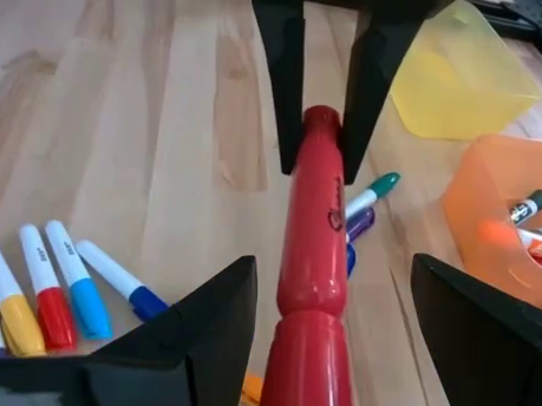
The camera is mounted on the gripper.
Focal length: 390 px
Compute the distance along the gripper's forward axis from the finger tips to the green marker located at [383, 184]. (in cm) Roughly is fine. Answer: about 22 cm
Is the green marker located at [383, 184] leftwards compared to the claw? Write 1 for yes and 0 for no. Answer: 0
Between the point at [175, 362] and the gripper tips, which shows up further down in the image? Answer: the point at [175, 362]
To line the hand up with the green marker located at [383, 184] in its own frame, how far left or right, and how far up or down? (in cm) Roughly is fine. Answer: right by 6 cm / down by 4 cm
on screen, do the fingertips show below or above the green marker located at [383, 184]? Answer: below
